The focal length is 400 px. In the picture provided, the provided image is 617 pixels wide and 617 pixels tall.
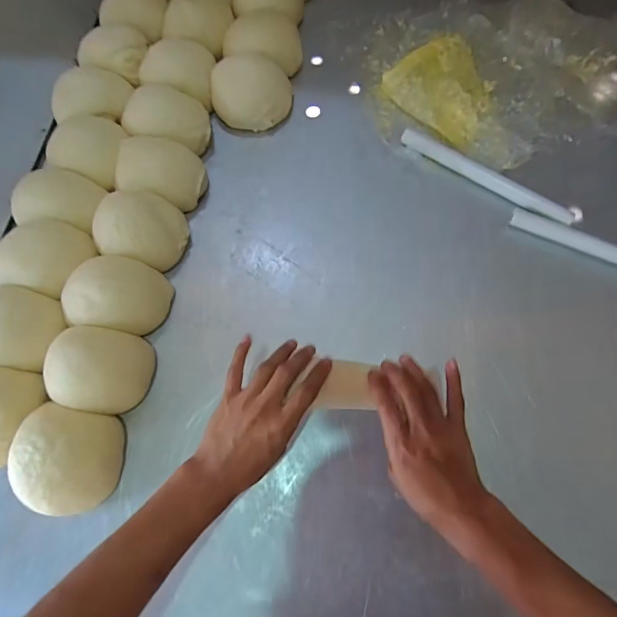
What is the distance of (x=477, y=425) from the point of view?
1.533ft

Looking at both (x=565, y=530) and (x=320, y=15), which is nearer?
(x=565, y=530)

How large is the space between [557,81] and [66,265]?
0.72 m

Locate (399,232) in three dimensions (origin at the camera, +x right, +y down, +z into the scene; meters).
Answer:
(0.121, -0.102, 0.539)

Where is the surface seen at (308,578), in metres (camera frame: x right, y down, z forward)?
(0.000, 0.278, 0.417)

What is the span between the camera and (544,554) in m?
0.31

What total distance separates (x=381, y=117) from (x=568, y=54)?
0.32 meters

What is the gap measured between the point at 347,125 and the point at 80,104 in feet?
1.22

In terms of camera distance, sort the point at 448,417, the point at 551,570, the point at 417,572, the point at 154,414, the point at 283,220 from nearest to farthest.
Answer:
the point at 551,570 < the point at 448,417 < the point at 417,572 < the point at 154,414 < the point at 283,220

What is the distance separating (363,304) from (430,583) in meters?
0.31

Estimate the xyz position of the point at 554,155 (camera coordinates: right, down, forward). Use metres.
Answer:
(0.358, -0.223, 0.589)

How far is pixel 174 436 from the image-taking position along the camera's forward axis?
46.9 centimetres

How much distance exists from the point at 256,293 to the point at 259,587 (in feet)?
1.07

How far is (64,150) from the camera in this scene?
0.53 metres

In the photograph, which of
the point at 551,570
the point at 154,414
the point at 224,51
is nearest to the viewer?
the point at 551,570

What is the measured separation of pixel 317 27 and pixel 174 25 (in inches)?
9.27

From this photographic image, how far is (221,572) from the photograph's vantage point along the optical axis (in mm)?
421

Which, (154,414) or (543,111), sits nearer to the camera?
(154,414)

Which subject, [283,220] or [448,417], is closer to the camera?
[448,417]

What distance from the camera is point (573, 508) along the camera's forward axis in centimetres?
43.3

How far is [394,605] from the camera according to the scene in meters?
0.41

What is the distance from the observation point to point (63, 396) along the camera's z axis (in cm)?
44.0

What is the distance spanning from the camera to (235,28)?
24.35 inches
